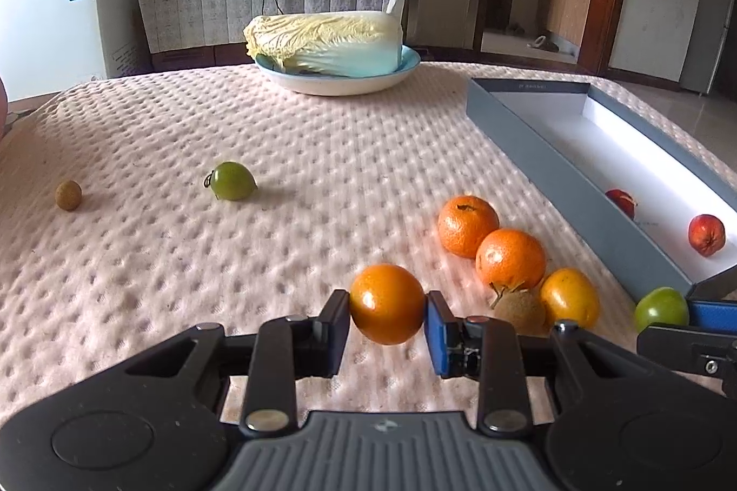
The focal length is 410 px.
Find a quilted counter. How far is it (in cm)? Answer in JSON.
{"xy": [227, 278], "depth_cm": 21.4}
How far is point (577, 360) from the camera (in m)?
0.078
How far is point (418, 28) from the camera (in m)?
2.058
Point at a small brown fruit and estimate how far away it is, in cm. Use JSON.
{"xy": [68, 196], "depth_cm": 24.2}
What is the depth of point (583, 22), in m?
2.588
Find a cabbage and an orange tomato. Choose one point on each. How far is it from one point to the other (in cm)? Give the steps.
Cabbage: at (330, 40), depth ≈ 43.0 cm
Orange tomato: at (387, 304), depth ≈ 14.3 cm
Difference in the image plane ≈ 23.3 cm
Depth difference = 43.0 - 14.3 = 28.7 cm
Total distance = √(difference in the image plane² + depth difference²) = √(23.3² + 28.7²) = 37.0 cm
